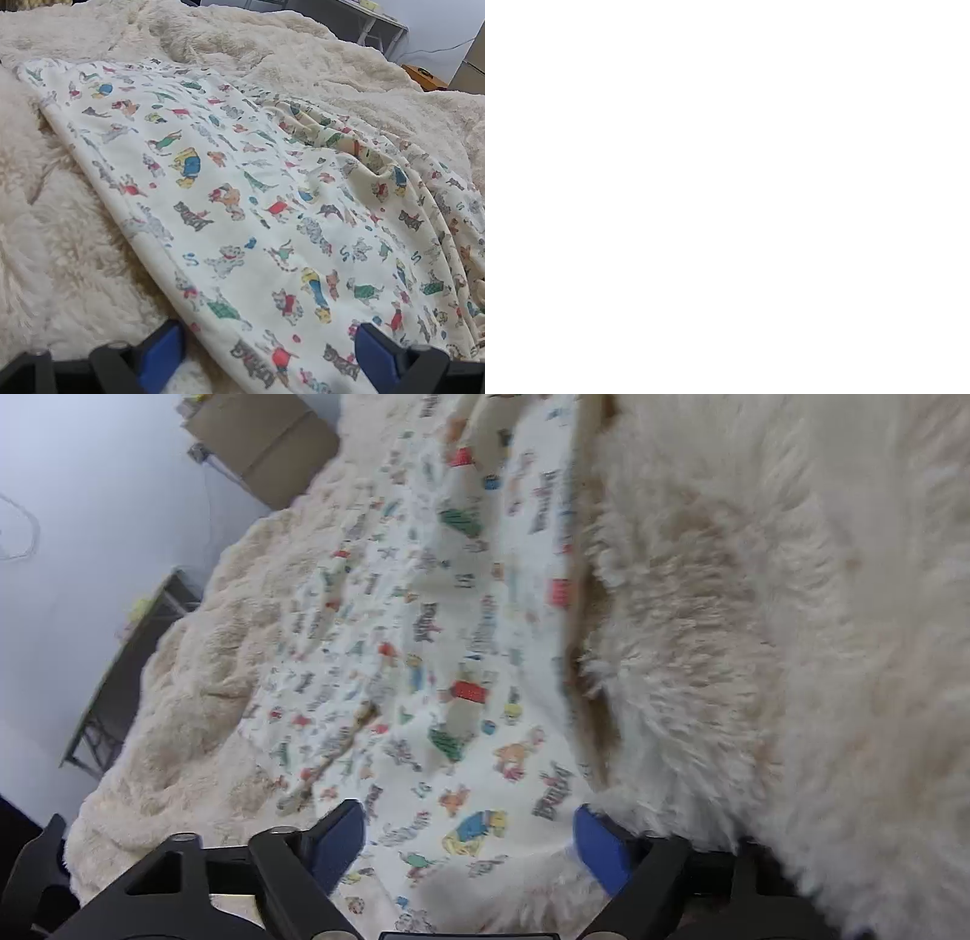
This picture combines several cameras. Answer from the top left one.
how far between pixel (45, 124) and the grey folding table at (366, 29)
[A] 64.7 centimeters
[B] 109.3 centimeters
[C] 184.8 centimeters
[C] 184.8 centimeters

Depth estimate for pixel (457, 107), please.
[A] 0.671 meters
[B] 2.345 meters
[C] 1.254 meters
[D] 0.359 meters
[A] 0.671 meters

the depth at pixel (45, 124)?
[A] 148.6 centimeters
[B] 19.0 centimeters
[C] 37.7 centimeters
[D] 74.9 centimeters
[B] 19.0 centimeters

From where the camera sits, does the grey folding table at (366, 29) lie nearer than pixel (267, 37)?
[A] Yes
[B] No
[B] No

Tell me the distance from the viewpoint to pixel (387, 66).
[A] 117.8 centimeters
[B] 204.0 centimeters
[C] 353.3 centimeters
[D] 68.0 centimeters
[A] 117.8 centimeters

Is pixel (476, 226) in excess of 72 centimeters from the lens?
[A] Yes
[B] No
[B] No

